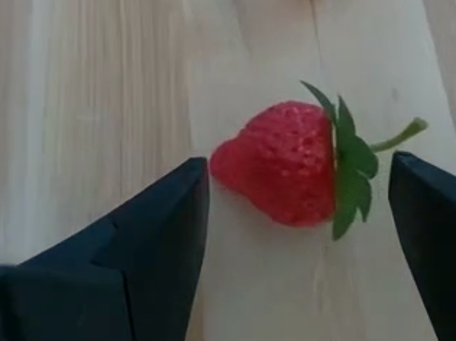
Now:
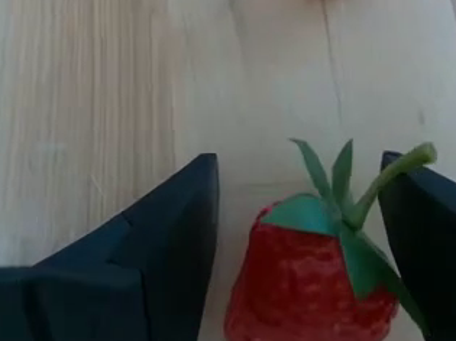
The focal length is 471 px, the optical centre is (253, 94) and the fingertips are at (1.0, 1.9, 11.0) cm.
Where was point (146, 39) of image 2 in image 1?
[165, 31]
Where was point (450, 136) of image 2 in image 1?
[420, 110]
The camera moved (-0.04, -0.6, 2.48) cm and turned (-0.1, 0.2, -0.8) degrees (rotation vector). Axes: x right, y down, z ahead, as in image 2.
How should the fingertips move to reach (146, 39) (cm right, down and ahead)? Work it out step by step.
In image 1: (165, 31)
Lens distortion: small
With the camera's turn undone = (165, 31) rotated by (0.1, -0.2, 0.8) degrees = (164, 29)
Disparity in x = 164 - 146 = 18 px
Pixels from centre = 164 - 253 = -89 px
Depth = (focal length * move right - pixels from centre * move ahead) / disparity = (471 * (-0.04) - (-89) * 2.48) / 18 = (-18.84 - (-220.72)) / 18 = 201.88 / 18 = 11.2 cm
Right of the camera = (x - centre x) * depth / focal length = (146 - 253) * 11.2 / 471 = -2.5 cm
Down from the camera = (y - centre y) * depth / focal length = (39 - 94) * 11.2 / 471 = -1.3 cm
From the fingertips = (right, down, depth) - fingertips = (-2.5, -1.3, 11.2) - (1.0, 1.9, 11.0) = (-3.5, -3.2, 0.2) cm
Would closing now pinch that exact spot? no
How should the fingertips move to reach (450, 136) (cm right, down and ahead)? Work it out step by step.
In image 1: (420, 110)
Lens distortion: small
With the camera's turn undone = (420, 110) rotated by (0.1, -0.2, 0.8) degrees = (418, 111)
Disparity in x = 418 - 450 = -32 px
Pixels from centre = 418 - 253 = 165 px
Depth = (focal length * move right - pixels from centre * move ahead) / disparity = (471 * (-0.04) - 165 * 2.48) / (-32) = (-18.84 - 409.2) / (-32) = -428.04 / (-32) = 13.4 cm
Right of the camera = (x - centre x) * depth / focal length = (450 - 253) * 13.4 / 471 = 5.6 cm
Down from the camera = (y - centre y) * depth / focal length = (136 - 94) * 13.4 / 471 = 1.2 cm
From the fingertips = (right, down, depth) - fingertips = (5.6, 1.2, 13.4) - (1.0, 1.9, 11.0) = (4.6, -0.7, 2.4) cm
Would closing now pinch that exact spot? no
